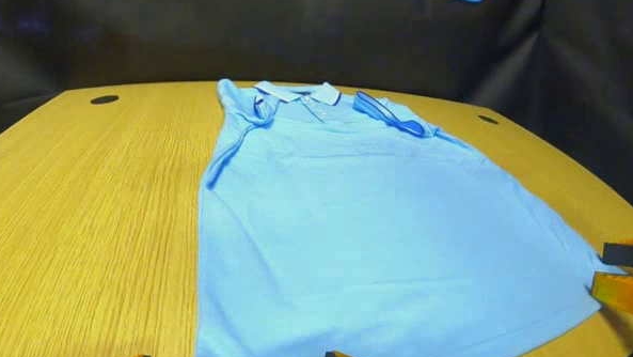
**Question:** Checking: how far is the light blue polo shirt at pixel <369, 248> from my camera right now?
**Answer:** 9.8 in

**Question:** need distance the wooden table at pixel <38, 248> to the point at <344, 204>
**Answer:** 10.1 in

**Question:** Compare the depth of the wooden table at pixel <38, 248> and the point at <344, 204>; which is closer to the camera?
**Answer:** the wooden table at pixel <38, 248>

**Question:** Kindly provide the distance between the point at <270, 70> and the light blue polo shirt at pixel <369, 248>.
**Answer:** 22.5 in

